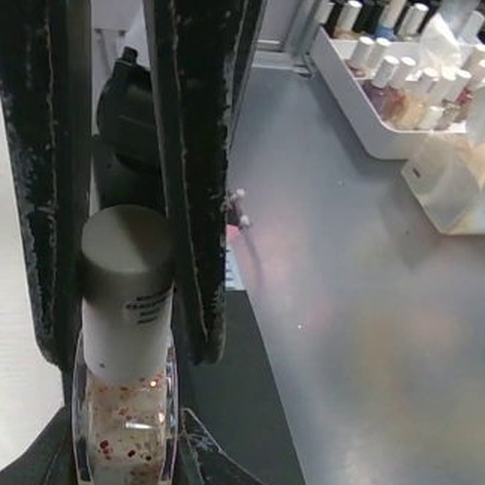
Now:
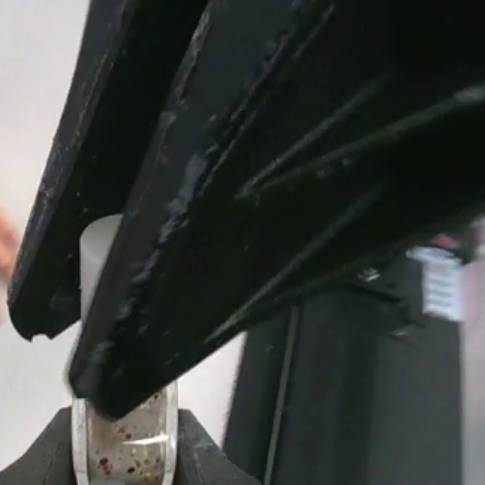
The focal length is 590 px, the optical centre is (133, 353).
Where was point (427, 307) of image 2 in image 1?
hidden
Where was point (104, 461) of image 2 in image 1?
moved
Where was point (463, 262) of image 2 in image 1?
[233, 237]
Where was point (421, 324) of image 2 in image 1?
hidden
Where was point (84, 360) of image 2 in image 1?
moved
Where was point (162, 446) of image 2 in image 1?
moved
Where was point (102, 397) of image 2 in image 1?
moved
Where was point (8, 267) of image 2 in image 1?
out of view
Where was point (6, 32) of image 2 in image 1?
out of view
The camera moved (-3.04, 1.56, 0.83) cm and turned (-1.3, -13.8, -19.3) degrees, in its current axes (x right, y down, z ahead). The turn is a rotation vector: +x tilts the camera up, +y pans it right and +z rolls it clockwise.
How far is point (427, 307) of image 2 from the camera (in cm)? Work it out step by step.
Match in image 1: hidden, so can't triangulate
Depth ~ 47.1 cm
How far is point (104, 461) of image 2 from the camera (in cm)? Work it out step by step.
Match in image 1: it moved, so can't triangulate
Depth ~ 11.8 cm
